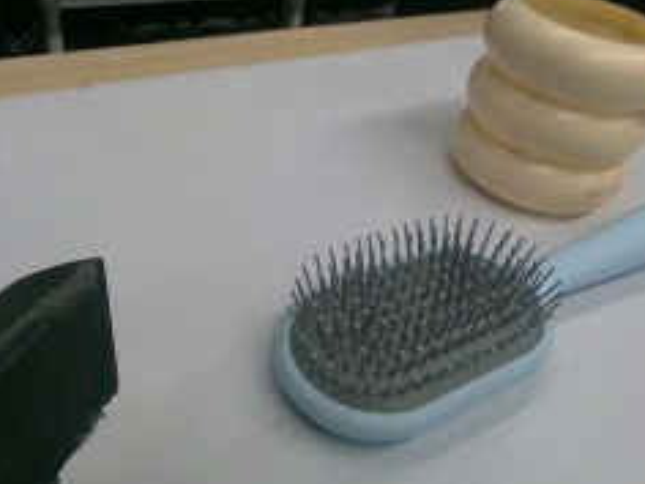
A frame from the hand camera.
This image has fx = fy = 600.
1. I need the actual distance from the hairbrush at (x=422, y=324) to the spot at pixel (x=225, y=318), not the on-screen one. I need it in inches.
3.1 in
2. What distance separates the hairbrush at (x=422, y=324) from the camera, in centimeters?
21.0 cm
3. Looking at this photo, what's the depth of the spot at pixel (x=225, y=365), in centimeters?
22.1 cm
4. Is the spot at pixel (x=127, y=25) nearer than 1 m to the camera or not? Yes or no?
no
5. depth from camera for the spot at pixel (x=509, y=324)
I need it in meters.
0.223 m
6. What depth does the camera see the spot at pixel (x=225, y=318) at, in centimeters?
23.9 cm
